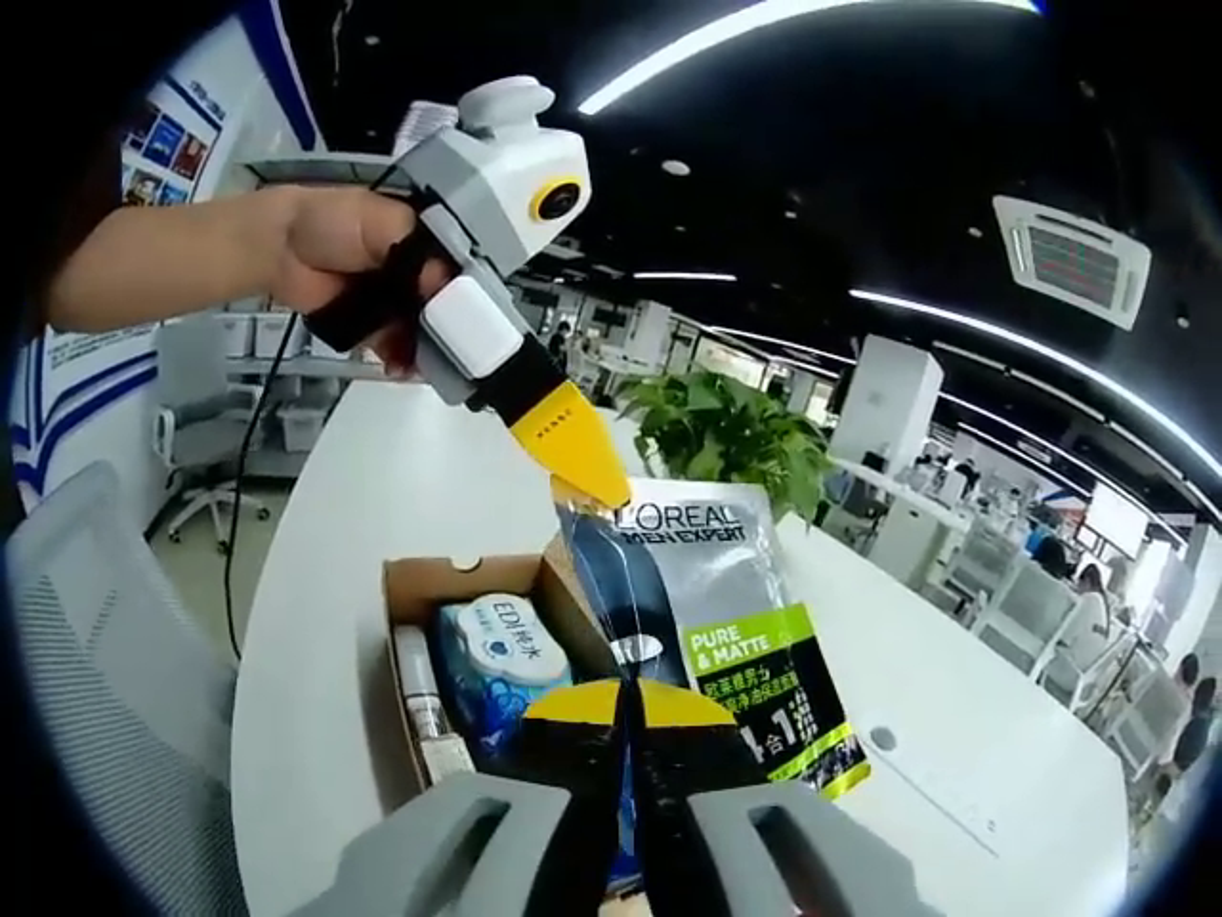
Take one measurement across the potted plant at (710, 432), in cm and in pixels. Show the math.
Real span ≈ 34.0 cm
Edges: (625, 400), (822, 475)
Span in pixels = √((822 - 625)² + (475 - 400)²) = 211 px
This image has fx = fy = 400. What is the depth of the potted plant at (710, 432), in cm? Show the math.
Depth = focal length × real span / span in pixels = 400 × 34.0 / 211 = 64.5 cm
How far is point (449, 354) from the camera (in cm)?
11.2
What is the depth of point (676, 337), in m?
6.302
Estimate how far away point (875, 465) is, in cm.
450.8
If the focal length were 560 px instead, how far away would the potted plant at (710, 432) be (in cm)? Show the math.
Depth = focal length × real span / span in pixels = 560 × 34.0 / 211 = 90.2 cm
